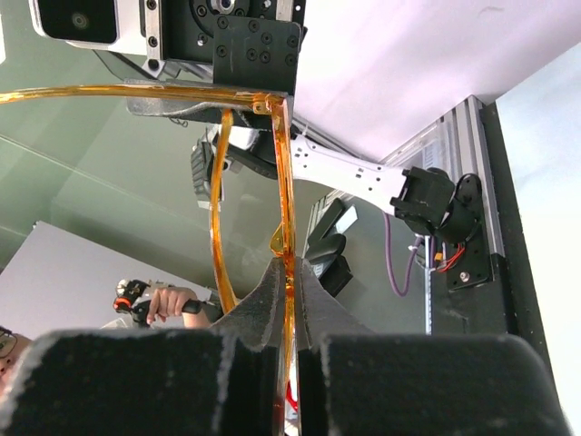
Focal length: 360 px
1. What depth would a depth sensor at the camera report for point column 423, row 314?
Close to 582 millimeters.
2. Looking at this photo, what's the depth of point column 148, row 184?
1605 millimeters from the camera.
3. Point column 210, row 176 — depth?
It's roughly 771 millimeters from the lens.
4. Give me the range from the camera to point column 113, row 149.
Looks like 1464 millimeters.
5. Let me check the distance from point column 148, row 184 to point column 210, row 176.
They're about 965 millimeters apart.
6. Which sits closer to the camera, point column 339, row 63 or point column 327, row 129, in this frame?
Point column 339, row 63, I think.
7. depth from camera for point column 533, row 259
468 millimeters, roughly.
